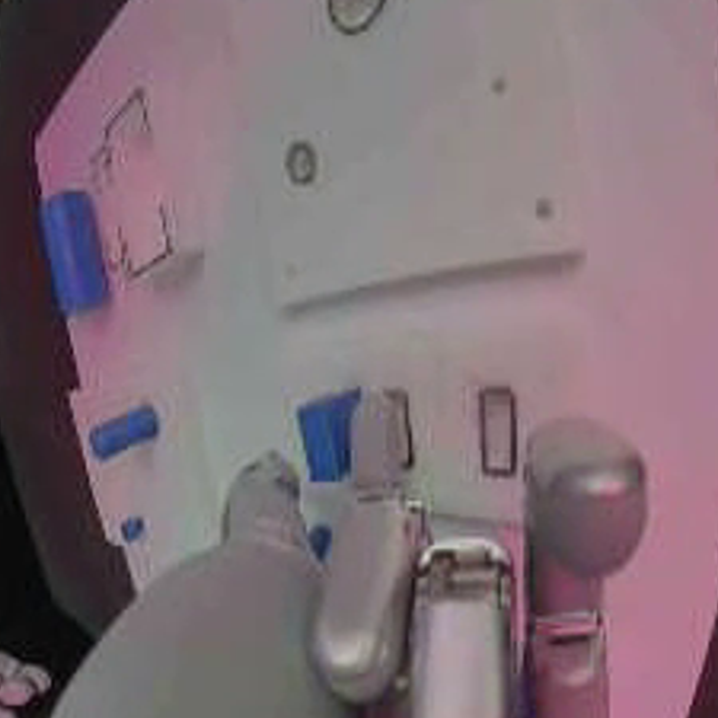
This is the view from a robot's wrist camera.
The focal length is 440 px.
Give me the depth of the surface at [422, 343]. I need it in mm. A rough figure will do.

149 millimeters.

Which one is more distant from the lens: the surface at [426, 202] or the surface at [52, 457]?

The surface at [52, 457].

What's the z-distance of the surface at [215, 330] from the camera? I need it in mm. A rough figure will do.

204 millimeters.

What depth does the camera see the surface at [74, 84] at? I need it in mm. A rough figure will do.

240 millimeters.

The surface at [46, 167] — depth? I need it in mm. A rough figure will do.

271 millimeters.

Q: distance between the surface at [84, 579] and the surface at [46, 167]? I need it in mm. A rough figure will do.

364 millimeters.

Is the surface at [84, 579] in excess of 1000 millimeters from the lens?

No.

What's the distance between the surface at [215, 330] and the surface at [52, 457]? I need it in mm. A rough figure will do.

314 millimeters.

